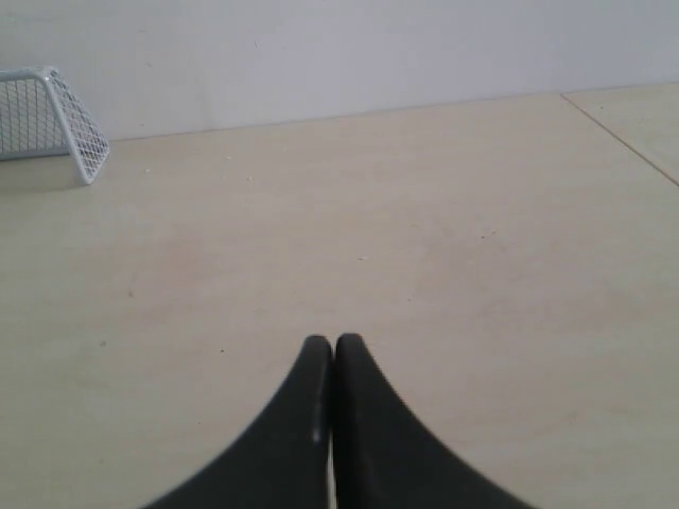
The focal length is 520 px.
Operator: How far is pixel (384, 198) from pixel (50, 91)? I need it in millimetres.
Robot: Around 339 millimetres, point to point.
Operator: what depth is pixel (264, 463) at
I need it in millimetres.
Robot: 68 millimetres, roughly.
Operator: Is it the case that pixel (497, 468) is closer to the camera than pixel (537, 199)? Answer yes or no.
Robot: Yes.
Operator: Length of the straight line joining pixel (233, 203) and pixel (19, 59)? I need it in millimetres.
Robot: 319 millimetres or so.
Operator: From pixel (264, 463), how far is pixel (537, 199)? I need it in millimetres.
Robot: Roughly 472 millimetres.
